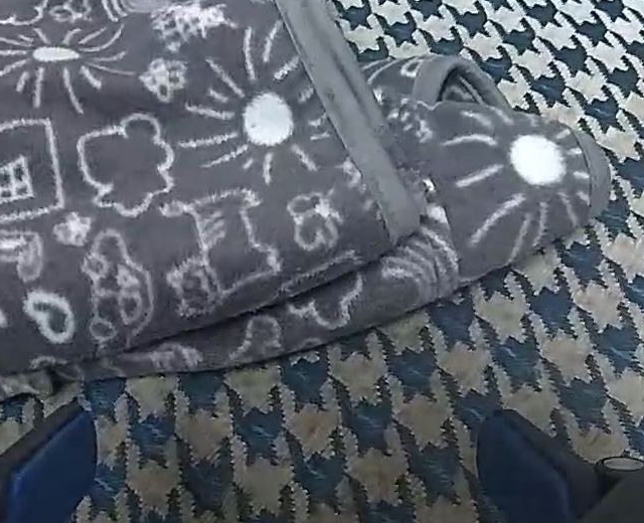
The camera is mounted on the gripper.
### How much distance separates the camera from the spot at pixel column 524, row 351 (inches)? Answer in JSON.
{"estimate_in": 8.8}

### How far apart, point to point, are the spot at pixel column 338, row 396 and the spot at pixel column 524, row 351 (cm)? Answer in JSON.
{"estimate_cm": 5.9}

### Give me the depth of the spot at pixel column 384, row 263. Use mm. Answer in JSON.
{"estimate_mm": 210}

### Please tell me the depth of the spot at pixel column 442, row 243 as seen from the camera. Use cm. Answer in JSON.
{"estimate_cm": 21.0}

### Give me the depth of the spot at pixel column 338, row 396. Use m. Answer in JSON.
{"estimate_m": 0.222}

